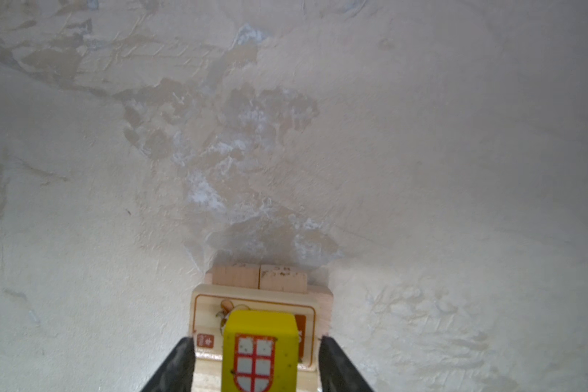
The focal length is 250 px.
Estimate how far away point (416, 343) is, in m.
0.151
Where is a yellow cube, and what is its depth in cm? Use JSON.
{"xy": [260, 340], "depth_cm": 9.4}
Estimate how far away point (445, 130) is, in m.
0.152
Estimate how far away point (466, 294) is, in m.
0.150
